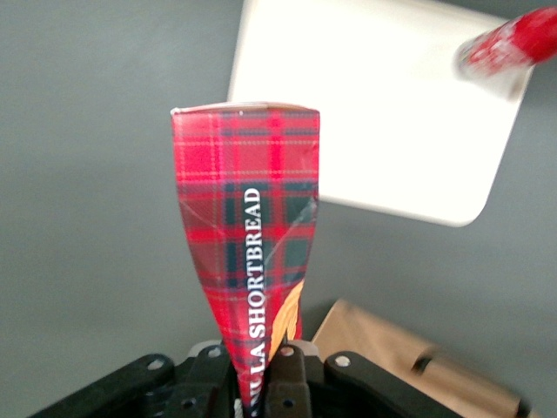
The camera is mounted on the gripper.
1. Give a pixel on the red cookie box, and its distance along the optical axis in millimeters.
(247,226), 93 millimetres
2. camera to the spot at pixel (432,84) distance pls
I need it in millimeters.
443
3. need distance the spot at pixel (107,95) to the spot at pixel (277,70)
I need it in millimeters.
216
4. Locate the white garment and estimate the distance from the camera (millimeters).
Not visible.
